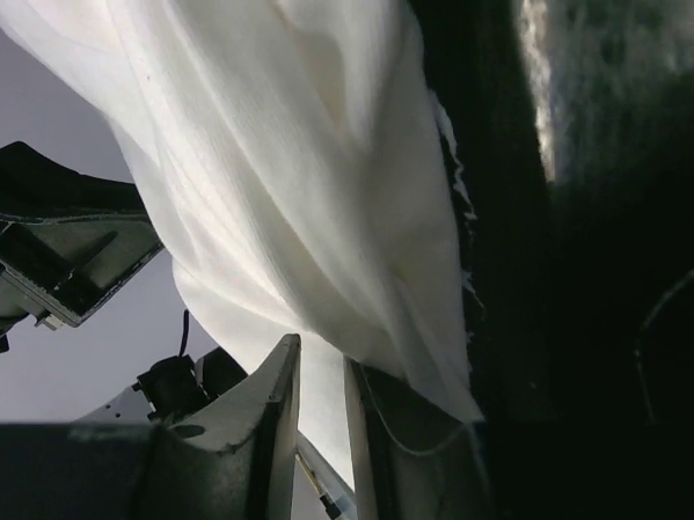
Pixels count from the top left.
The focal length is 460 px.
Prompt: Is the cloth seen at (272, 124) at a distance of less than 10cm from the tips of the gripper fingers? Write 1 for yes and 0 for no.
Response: 1

